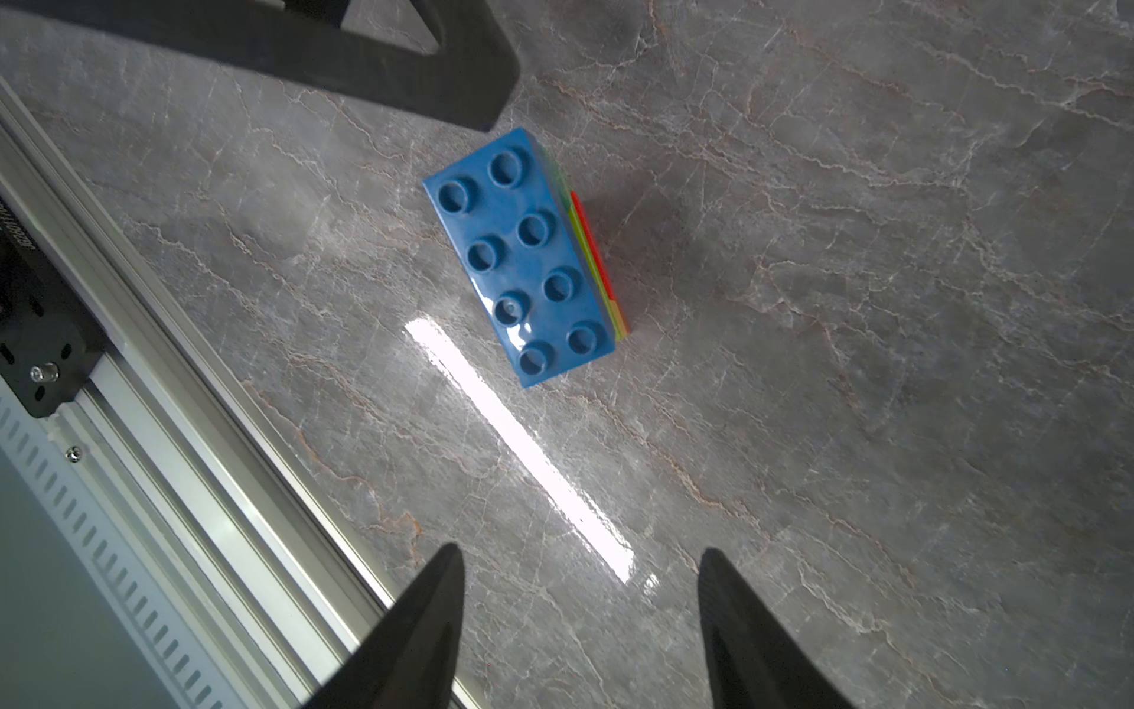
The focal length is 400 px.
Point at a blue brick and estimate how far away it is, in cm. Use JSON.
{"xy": [494, 195], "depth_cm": 10.6}
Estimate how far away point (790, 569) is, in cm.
18.1
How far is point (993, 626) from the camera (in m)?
0.167
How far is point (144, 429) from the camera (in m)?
0.248
